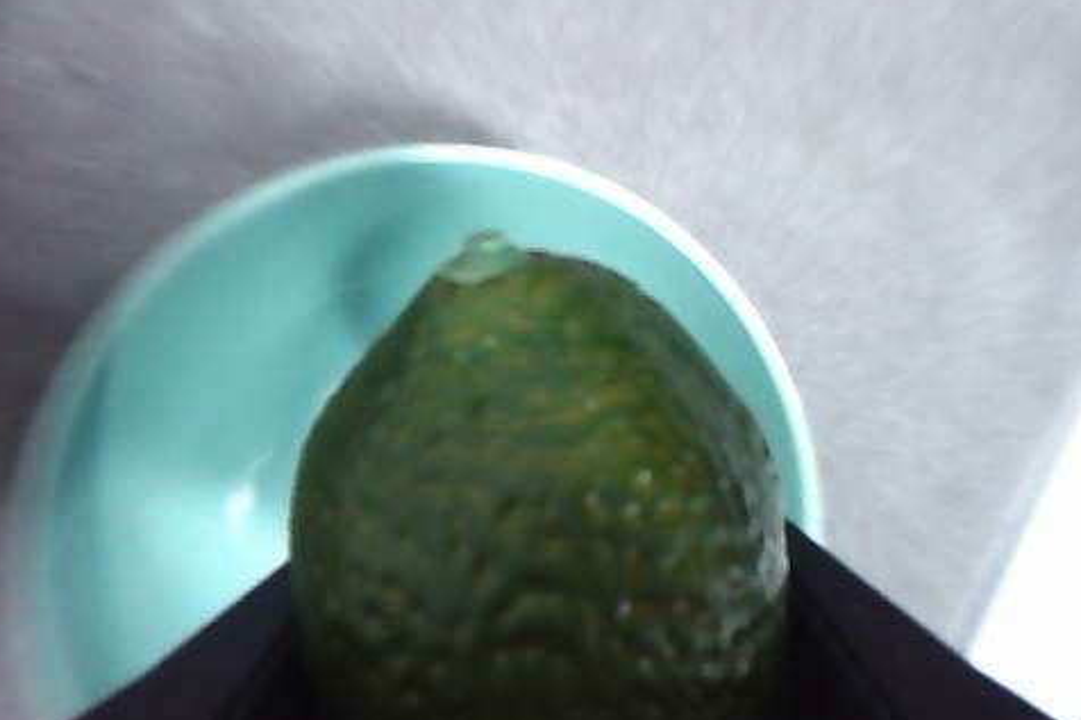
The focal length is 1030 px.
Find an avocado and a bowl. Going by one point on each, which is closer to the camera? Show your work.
Avocado: at (541, 553), depth: about 8.7 cm
Bowl: at (153, 484), depth: about 19.2 cm
Comparison: 8.7 < 19.2
Answer: avocado
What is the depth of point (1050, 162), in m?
0.257
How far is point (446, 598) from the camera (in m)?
0.087
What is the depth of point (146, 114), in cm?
21.1
